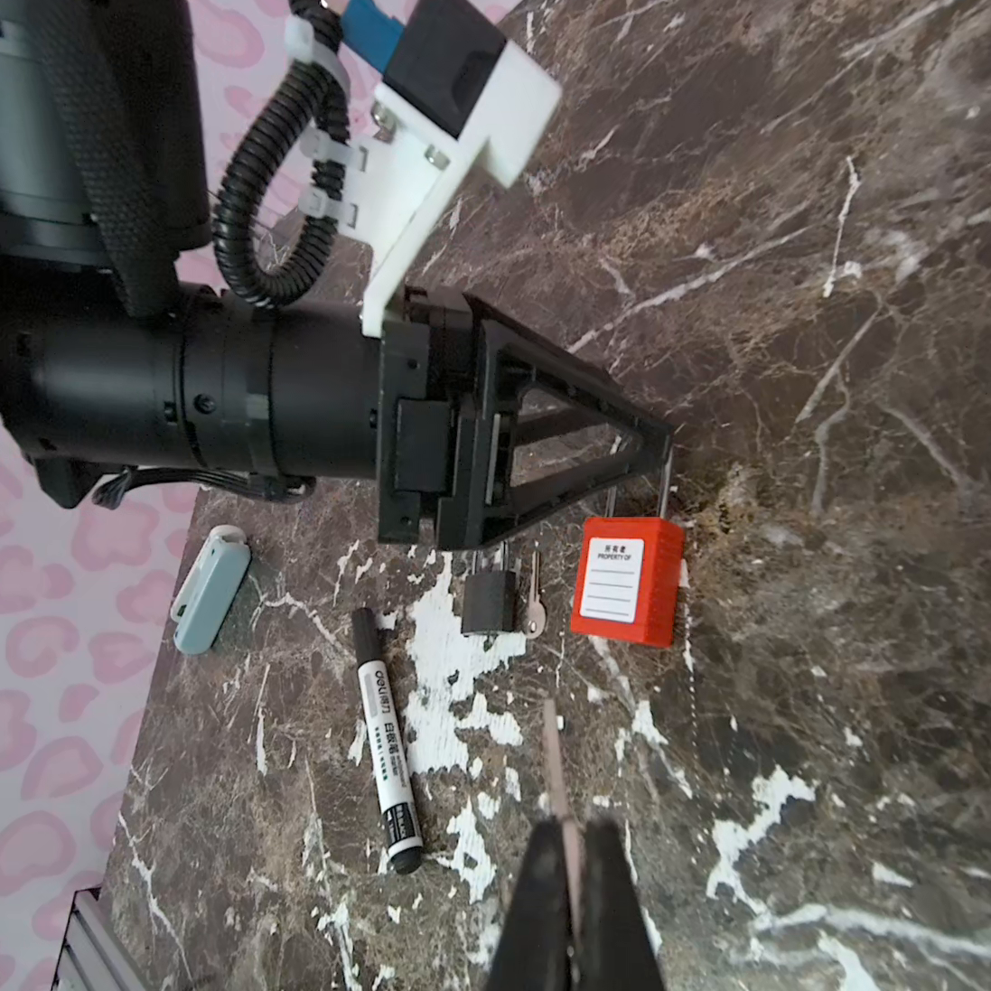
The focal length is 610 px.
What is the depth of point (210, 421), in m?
0.184
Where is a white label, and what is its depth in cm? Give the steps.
Position in the image: (612, 556)
Endpoints: (606, 619), (617, 540)
Span in pixels = sqrt((617 - 606)^2 + (619 - 540)^2) = 80 px
Actual span ≈ 3.0 cm
Distance from the camera = focal length * actual span / span in pixels = 610 * 3.0 / 80 = 22.9 cm
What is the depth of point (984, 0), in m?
0.217
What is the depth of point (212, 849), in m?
0.454
